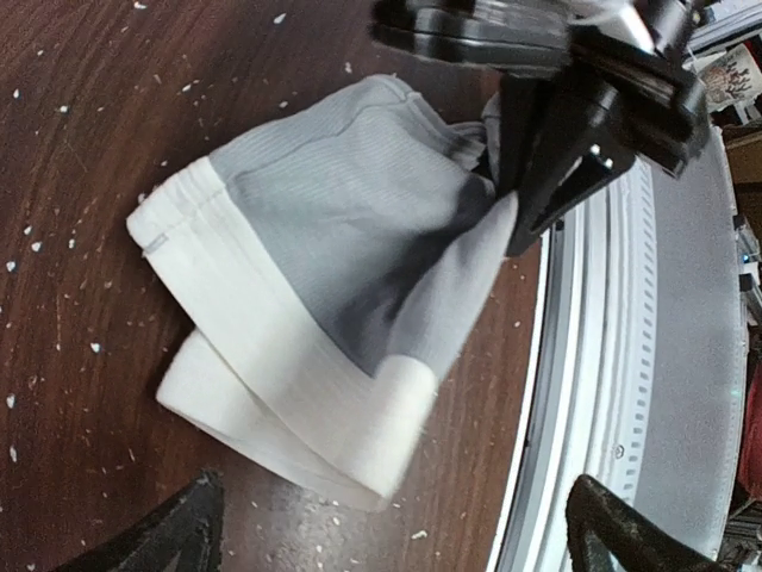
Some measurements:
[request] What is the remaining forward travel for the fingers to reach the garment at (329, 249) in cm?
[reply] 7.9
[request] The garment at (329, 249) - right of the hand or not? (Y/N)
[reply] N.
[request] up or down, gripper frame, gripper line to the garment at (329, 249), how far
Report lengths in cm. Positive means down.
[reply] -4.0
